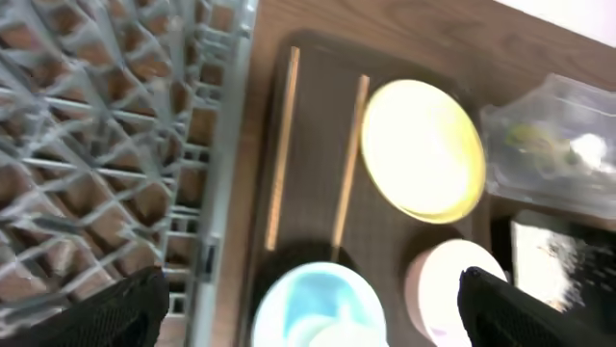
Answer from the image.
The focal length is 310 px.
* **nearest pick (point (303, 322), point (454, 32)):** point (303, 322)
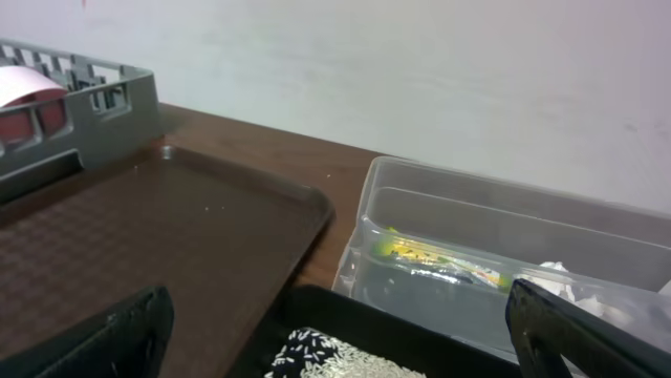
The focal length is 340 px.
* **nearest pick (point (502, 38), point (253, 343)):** point (253, 343)
